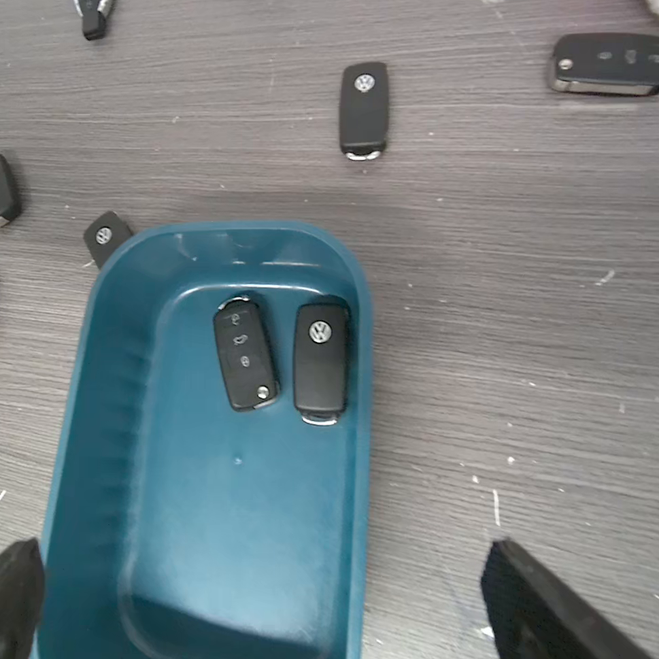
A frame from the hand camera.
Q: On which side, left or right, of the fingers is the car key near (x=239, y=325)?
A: left
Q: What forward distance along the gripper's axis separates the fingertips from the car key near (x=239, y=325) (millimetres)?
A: 193 millimetres
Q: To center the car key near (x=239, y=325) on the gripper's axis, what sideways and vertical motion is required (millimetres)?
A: left by 26 millimetres, down by 56 millimetres
